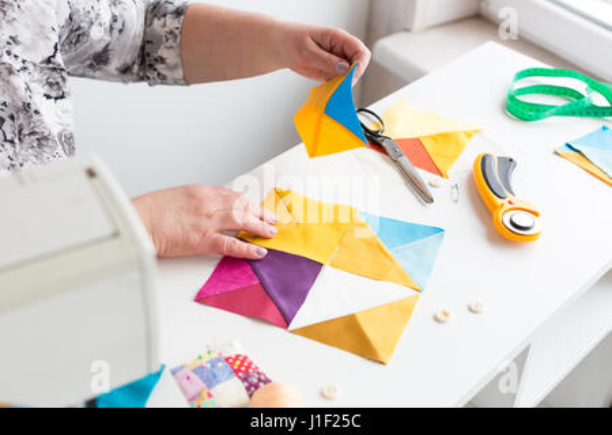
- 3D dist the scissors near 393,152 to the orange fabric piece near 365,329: 0.3 meters.
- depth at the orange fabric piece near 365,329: 1.2 meters.
